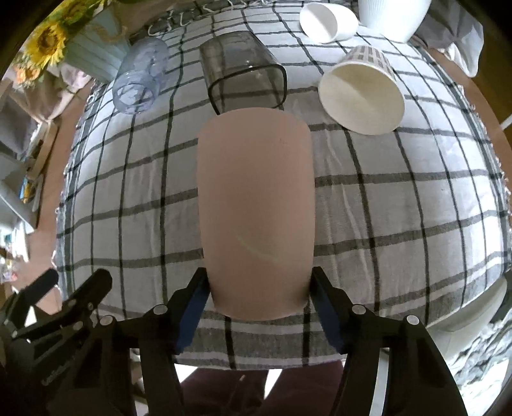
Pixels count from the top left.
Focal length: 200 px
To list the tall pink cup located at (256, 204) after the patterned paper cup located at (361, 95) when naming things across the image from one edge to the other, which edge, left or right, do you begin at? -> right
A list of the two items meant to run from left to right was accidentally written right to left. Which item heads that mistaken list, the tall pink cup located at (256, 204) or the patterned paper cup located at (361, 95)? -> the patterned paper cup
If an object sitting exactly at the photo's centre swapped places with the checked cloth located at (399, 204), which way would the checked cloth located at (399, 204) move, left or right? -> left
